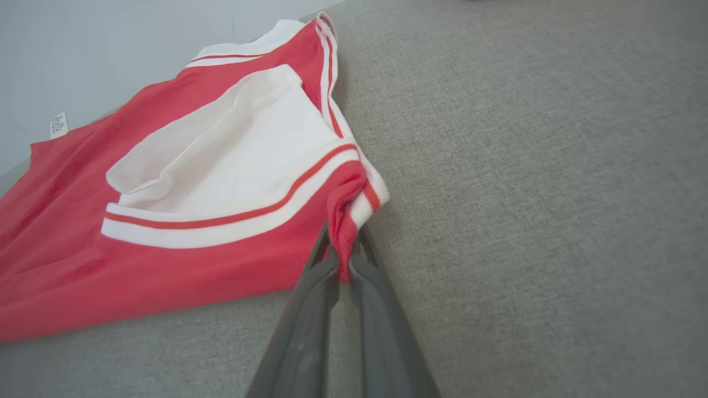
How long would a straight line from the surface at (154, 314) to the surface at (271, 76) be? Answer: About 0.170 m apart.
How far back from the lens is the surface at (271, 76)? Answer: Looks like 0.195 m.
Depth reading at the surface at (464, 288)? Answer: I'd say 0.098 m.
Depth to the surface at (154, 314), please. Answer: The depth is 0.135 m.
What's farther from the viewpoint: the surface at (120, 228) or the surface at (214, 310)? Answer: The surface at (120, 228) sits farther back.
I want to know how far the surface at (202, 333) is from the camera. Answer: It's 0.120 m away.
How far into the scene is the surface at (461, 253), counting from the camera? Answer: Maybe 0.104 m.
